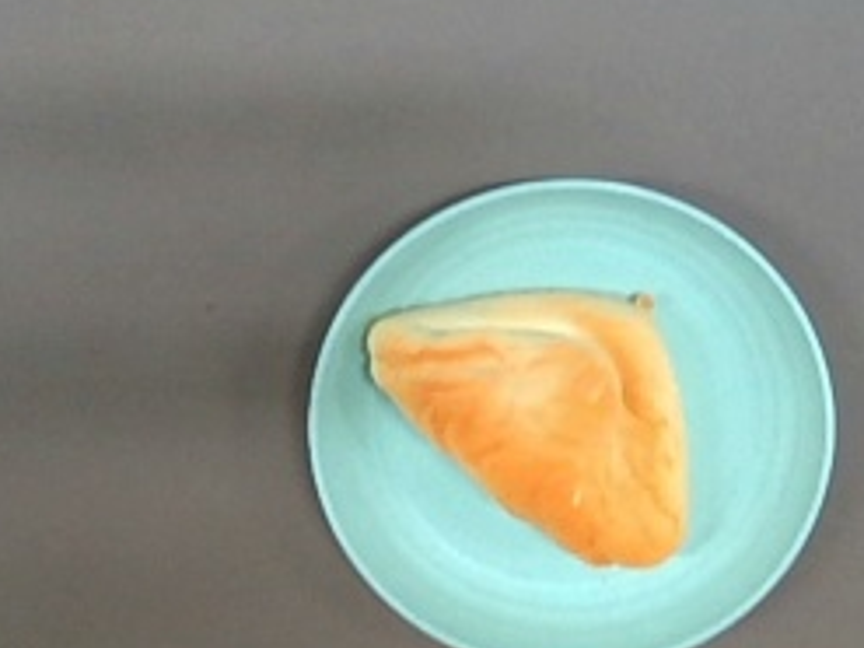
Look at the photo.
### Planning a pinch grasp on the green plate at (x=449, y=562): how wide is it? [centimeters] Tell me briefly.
roughly 19.8 cm

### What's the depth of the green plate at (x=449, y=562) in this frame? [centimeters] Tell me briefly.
Looks like 53.8 cm.

